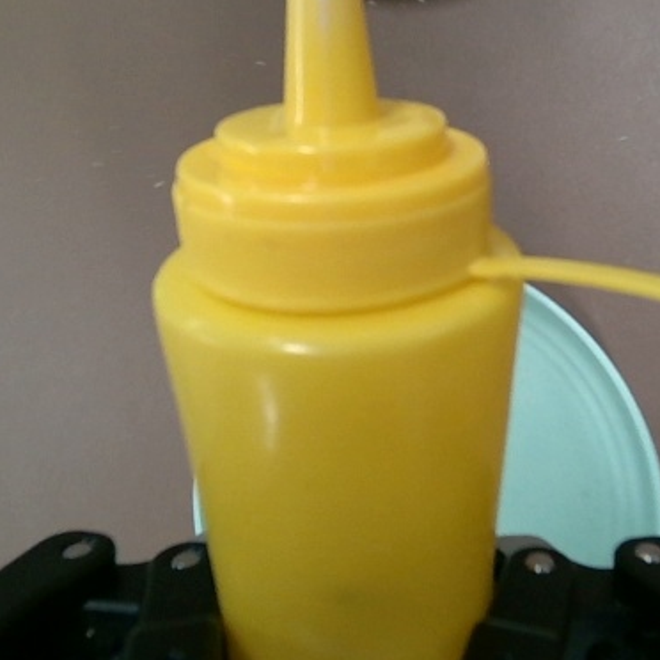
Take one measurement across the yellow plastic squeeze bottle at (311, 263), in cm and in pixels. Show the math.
True size ≈ 4.1 cm
Edge pixels: (165, 263), (471, 263)
Size in the image = 471 - 165 = 306 px
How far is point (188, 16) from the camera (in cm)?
36.2
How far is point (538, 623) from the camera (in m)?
0.096
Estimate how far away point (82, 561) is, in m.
0.108
